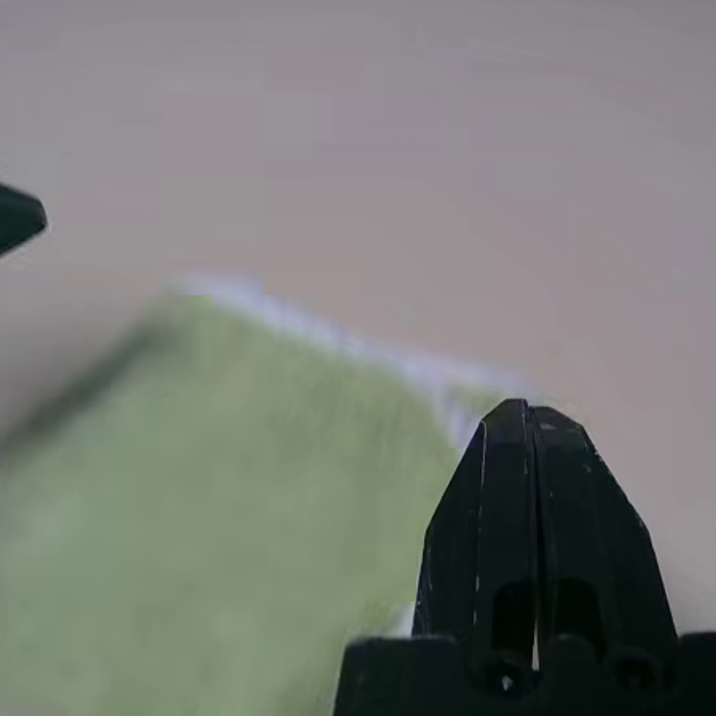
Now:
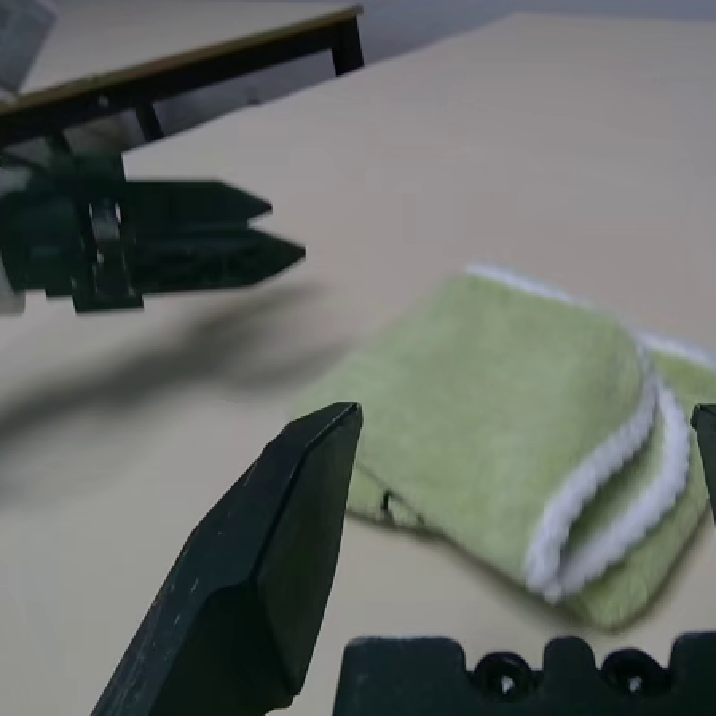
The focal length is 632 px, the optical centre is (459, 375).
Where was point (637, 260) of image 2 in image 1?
[453, 232]
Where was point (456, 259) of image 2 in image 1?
[221, 240]
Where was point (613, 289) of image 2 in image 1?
[425, 276]
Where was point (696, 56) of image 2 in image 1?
out of view
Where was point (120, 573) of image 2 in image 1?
out of view
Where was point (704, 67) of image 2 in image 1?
out of view
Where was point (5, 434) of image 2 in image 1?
out of view
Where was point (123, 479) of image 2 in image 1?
out of view
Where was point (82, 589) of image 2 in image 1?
out of view
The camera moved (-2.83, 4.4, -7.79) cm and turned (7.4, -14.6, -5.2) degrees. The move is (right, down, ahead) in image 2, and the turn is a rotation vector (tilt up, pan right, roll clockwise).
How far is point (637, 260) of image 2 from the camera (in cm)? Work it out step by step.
In image 1: (453, 232)
Lens distortion: small
Corrected for the turn = (453, 232) rotated by (-7.4, 14.6, 5.2) degrees = (625, 320)
Parallax in y = 320 - 260 = 60 px
Pixels from centre = 320 - 375 = -55 px
Depth = (focal length * move down - pixels from centre * move ahead) / parallax = (632 * 4.4 - (-55) * (-7.79)) / 60 = (2780.8 - 428.45) / 60 = 2352.35 / 60 = 39.2 cm
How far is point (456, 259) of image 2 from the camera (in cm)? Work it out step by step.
In image 1: (221, 240)
Lens distortion: small
Corrected for the turn = (221, 240) rotated by (-7.4, 14.6, 5.2) degrees = (403, 317)
Parallax in y = 317 - 259 = 58 px
Pixels from centre = 317 - 375 = -58 px
Depth = (focal length * move down - pixels from centre * move ahead) / parallax = (632 * 4.4 - (-58) * (-7.79)) / 58 = (2780.8 - 451.82) / 58 = 2328.98 / 58 = 40.2 cm
